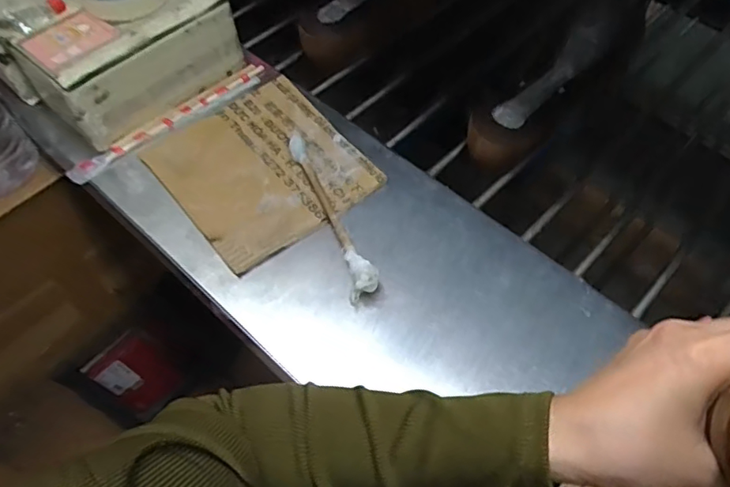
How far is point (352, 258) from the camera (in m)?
0.53
